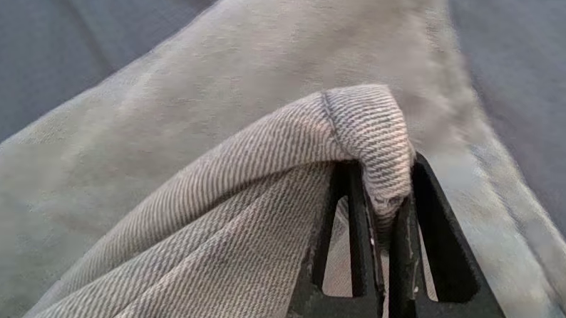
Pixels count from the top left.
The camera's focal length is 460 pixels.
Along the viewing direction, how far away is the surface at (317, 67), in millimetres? 243
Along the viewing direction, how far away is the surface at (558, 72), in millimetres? 216
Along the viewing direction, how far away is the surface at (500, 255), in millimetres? 195
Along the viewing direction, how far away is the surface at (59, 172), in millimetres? 269
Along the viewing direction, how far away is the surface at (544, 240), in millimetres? 195
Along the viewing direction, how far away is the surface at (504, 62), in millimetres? 227
